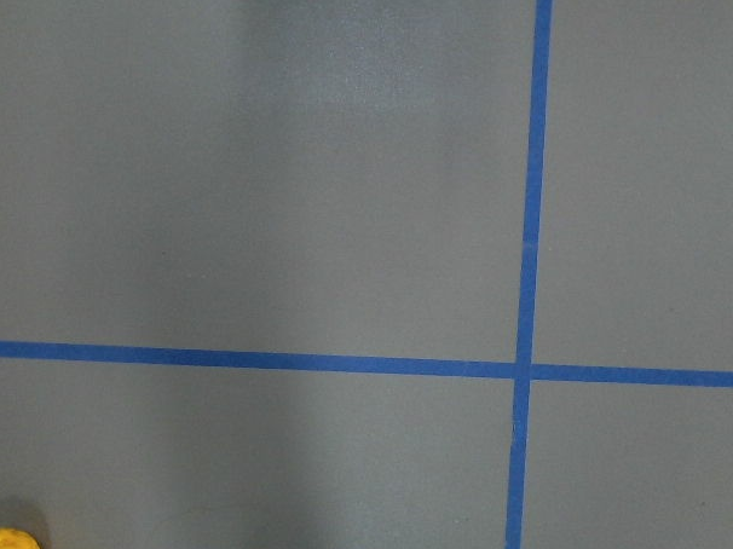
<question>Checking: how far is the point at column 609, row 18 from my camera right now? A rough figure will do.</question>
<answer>about 13 in</answer>
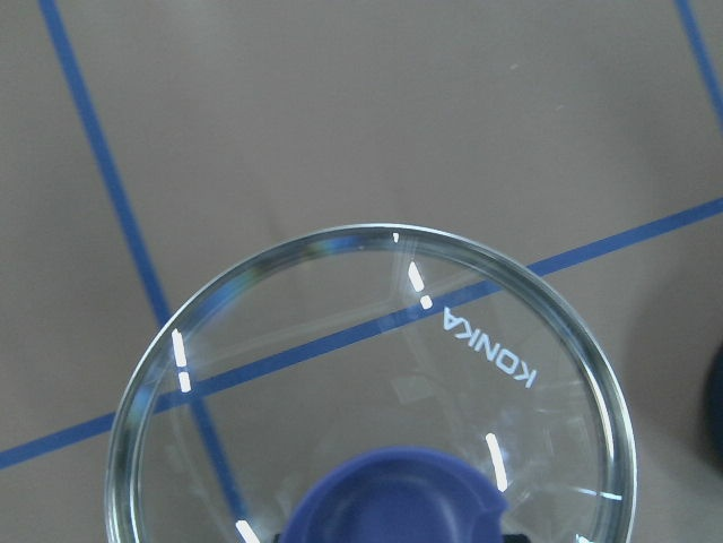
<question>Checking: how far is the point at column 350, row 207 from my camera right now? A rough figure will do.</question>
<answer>about 13 in</answer>
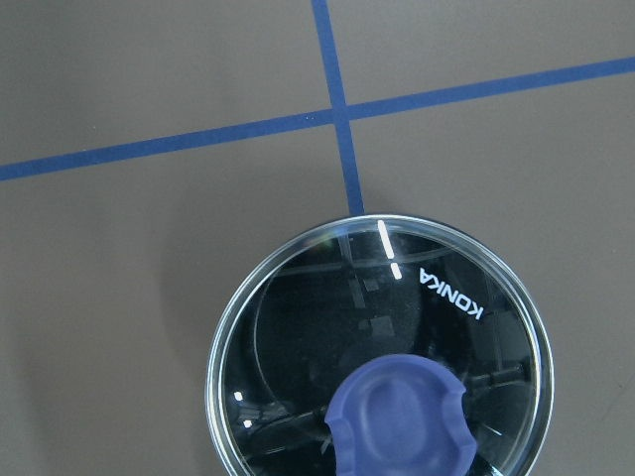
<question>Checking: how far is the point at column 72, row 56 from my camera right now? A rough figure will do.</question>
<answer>about 12 in</answer>
